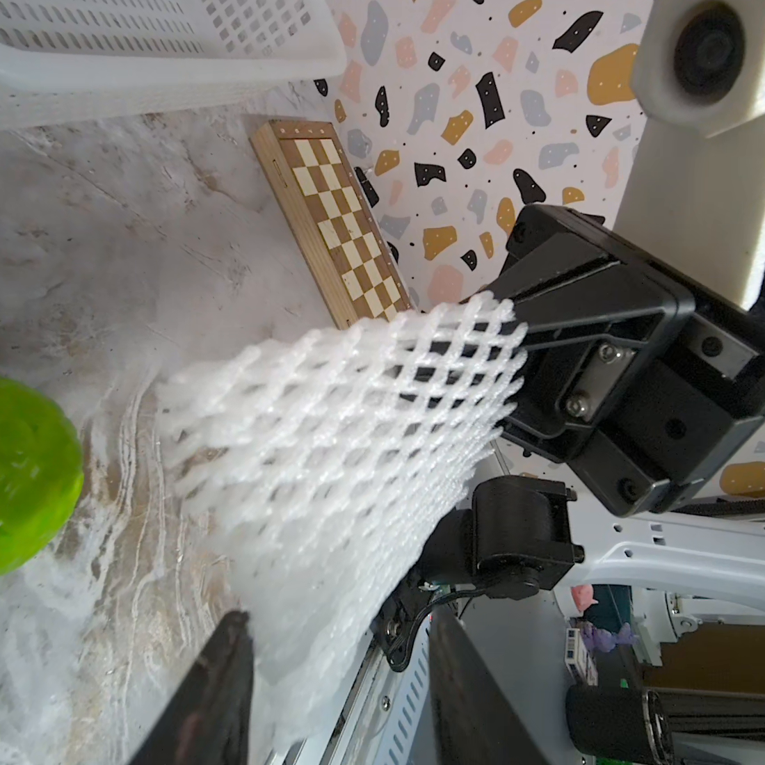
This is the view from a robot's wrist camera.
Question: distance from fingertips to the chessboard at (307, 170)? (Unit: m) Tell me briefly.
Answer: Around 0.421 m, I'd say.

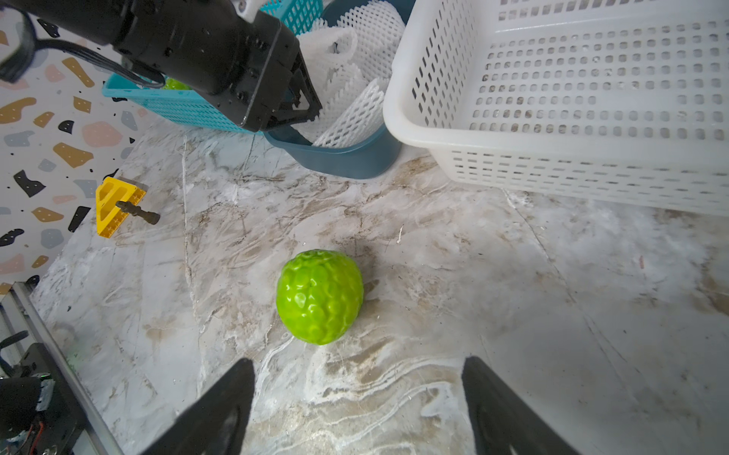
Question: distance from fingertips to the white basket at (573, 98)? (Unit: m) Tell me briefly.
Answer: Around 0.293 m, I'd say.

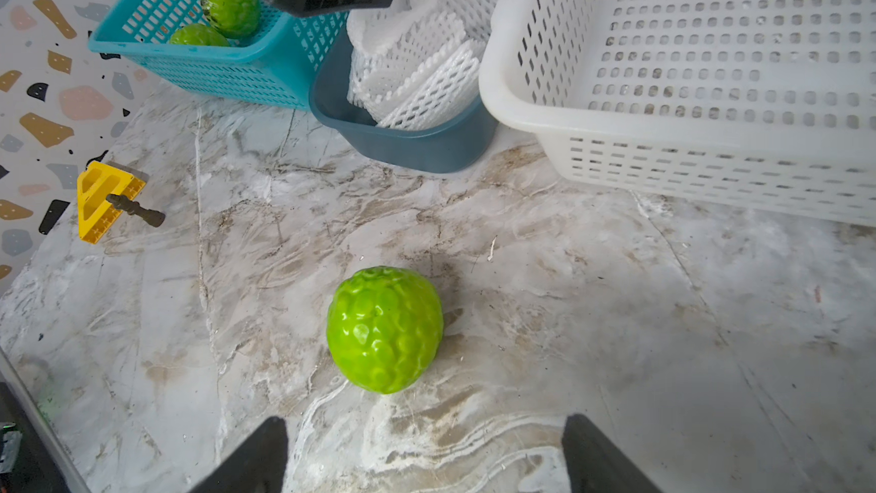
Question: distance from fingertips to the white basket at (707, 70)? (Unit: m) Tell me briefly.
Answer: Around 0.296 m, I'd say.

